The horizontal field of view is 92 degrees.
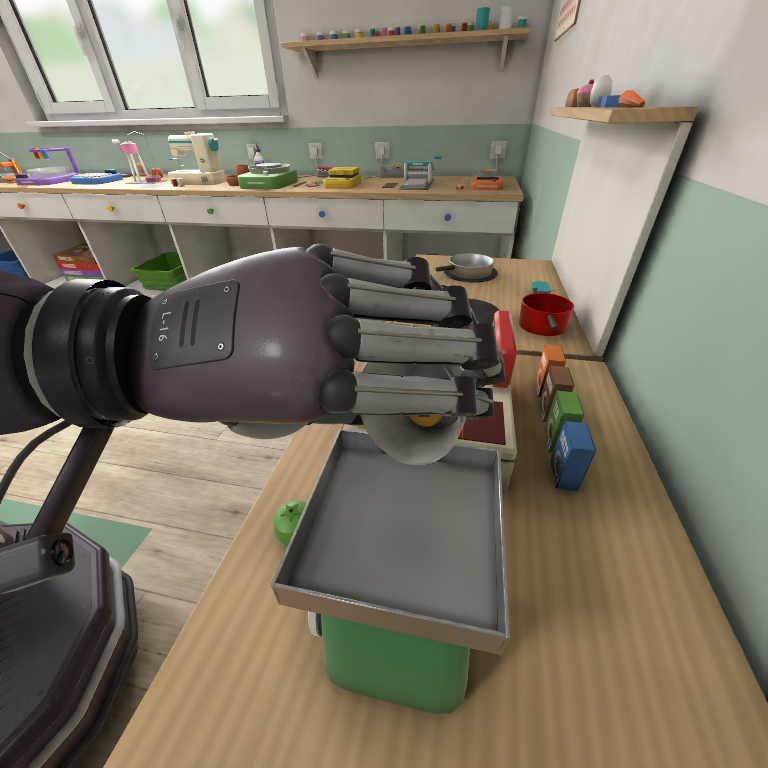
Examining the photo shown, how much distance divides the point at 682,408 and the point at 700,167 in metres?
0.305

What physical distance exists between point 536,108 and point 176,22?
2.032 metres

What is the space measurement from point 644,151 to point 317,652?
78.1cm

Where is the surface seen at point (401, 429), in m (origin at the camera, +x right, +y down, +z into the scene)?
(0.012, 0.030, 0.245)

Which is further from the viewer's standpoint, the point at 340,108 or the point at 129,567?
the point at 340,108

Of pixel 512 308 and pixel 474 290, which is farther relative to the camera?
pixel 474 290

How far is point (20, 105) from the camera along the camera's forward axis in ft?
8.236

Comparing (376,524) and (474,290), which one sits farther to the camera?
(474,290)

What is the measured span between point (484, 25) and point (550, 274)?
153.3 centimetres

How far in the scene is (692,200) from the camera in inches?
18.73

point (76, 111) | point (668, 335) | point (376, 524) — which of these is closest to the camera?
point (376, 524)

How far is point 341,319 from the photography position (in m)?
0.139

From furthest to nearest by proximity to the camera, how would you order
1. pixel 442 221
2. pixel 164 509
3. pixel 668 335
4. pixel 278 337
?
pixel 442 221
pixel 164 509
pixel 668 335
pixel 278 337

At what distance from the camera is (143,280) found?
100.33 inches

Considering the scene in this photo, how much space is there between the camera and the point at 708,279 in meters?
0.428

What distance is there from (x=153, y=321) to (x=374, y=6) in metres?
2.535

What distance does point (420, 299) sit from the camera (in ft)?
0.521

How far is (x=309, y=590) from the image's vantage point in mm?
197

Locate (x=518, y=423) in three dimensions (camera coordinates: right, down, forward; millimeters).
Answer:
(196, 57, 541)

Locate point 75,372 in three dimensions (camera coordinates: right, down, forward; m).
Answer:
(-0.118, -0.004, 0.143)

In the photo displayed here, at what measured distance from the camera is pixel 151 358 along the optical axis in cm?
14.9

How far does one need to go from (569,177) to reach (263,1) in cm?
204.8

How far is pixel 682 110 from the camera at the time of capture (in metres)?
0.466
